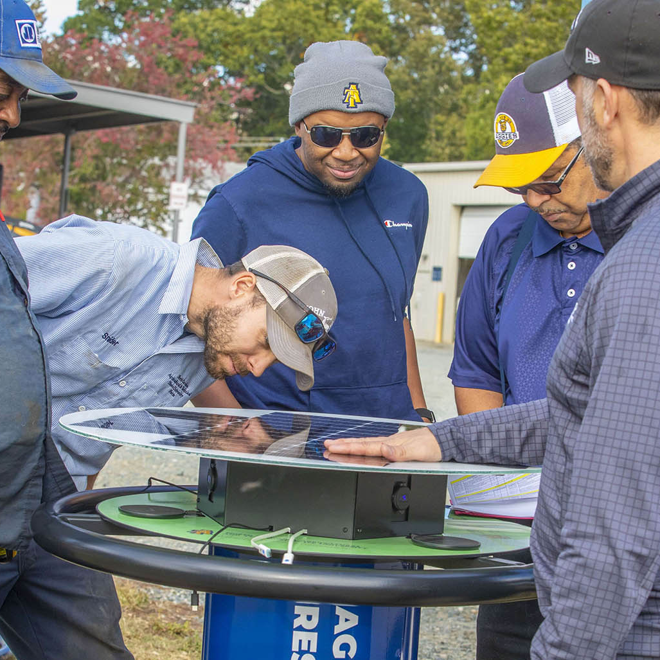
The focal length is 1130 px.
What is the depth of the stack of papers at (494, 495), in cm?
260.9
